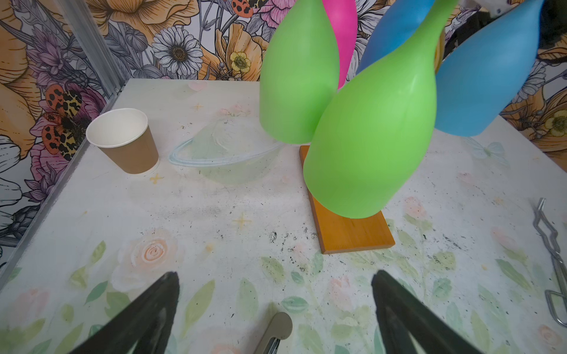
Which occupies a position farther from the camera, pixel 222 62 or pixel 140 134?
pixel 222 62

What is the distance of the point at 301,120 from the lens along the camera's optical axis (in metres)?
0.189

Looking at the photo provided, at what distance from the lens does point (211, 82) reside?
23.10 inches

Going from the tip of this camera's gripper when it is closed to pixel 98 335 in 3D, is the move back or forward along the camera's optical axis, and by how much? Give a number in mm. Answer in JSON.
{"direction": "back", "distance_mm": 36}

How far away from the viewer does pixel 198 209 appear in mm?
351

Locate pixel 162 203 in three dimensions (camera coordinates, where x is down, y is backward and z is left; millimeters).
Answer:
(54, -352, 200)

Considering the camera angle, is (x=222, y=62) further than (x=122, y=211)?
Yes

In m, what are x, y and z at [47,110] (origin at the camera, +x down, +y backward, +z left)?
(-0.111, -0.394, 0.453)

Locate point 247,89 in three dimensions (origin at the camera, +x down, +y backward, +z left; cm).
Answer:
(-21.9, -57.8, 8.3)

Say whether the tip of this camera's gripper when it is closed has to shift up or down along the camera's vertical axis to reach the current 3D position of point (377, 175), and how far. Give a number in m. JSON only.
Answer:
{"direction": "up", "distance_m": 0.048}

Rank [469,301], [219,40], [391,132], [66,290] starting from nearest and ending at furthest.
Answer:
[391,132] < [66,290] < [469,301] < [219,40]

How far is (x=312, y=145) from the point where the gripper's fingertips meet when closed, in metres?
0.099

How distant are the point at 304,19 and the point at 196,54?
51.9cm

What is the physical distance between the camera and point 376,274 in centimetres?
9.6

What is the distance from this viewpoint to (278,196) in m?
0.380

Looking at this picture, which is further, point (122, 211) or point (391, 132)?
point (122, 211)

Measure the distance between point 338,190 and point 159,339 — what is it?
0.414 feet

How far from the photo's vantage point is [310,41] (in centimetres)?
15.4

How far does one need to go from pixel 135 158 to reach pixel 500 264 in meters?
0.645

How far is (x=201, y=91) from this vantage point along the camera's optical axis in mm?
554

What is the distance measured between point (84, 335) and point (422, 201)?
56.6 cm

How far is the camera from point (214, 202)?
36.2 cm

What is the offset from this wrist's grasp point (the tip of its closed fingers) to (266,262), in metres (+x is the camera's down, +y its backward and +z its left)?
(0.083, -0.215, 0.015)

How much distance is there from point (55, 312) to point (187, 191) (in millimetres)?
212

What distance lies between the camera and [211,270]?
0.297 m

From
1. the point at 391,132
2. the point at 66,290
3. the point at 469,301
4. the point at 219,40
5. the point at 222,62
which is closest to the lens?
the point at 391,132

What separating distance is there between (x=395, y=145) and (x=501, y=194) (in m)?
0.524
